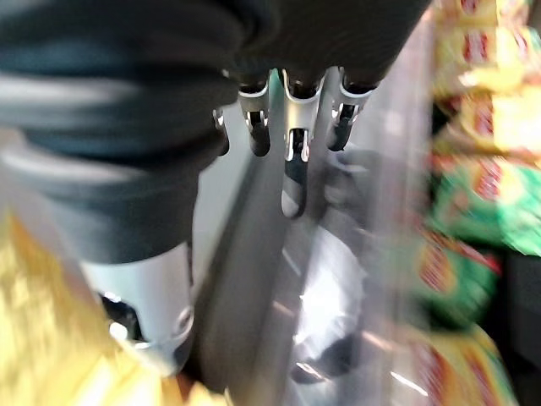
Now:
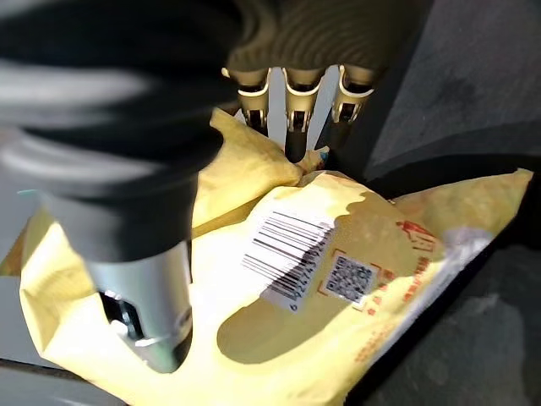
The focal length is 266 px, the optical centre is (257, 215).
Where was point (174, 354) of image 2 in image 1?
on the gripper
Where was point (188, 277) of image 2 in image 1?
on the gripper
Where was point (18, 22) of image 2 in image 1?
on the gripper
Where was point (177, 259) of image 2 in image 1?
on the gripper
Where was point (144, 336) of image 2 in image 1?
on the gripper
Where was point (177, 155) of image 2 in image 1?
on the gripper
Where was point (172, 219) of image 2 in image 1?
on the gripper
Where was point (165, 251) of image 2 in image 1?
on the gripper
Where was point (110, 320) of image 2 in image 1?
on the gripper
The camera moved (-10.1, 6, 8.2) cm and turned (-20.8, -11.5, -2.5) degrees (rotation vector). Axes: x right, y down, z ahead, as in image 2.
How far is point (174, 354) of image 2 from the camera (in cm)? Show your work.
Match in image 1: it moves with the camera, so can't triangulate
Estimated depth ≈ 8.7 cm
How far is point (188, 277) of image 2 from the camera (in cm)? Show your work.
Match in image 1: it moves with the camera, so can't triangulate
Estimated depth ≈ 7.9 cm
